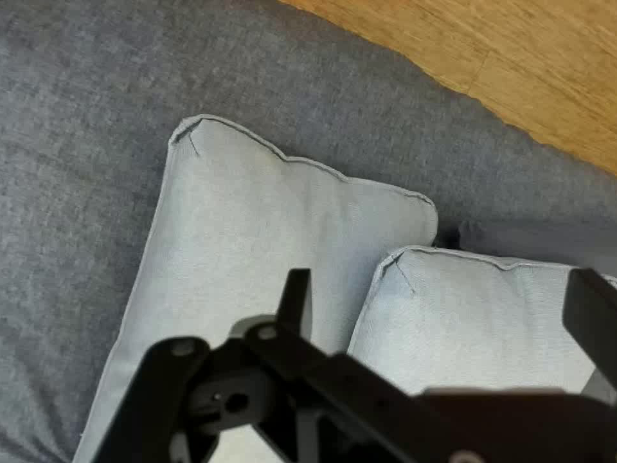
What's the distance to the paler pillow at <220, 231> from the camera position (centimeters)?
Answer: 51.1cm
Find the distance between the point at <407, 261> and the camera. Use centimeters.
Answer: 48.2cm
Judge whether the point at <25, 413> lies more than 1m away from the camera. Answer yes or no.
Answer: No
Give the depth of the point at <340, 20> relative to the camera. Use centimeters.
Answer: 106.9cm
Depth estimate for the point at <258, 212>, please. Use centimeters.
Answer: 51.7cm
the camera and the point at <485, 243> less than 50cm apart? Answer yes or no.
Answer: No
